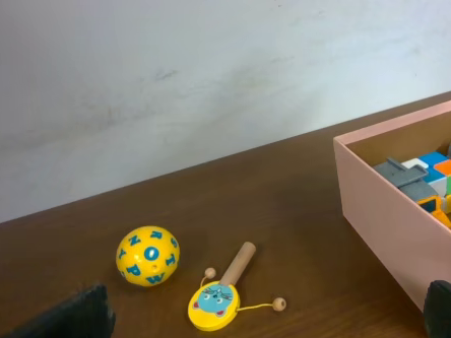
Input: How far should the one-eyed yellow ball located at column 149, row 248 move left/right, up/down and forward/back, in the camera's frame, to reach where the small rattle toy located at column 214, row 302 is? Measure in m. Roughly is fine. Count right and down and forward as positive.
Output: [+0.07, +0.05, -0.02]
Input: Is the one-eyed yellow ball too wide for the robot's fingers, which open to 0.03 m? (Y/N)
Output: Y.
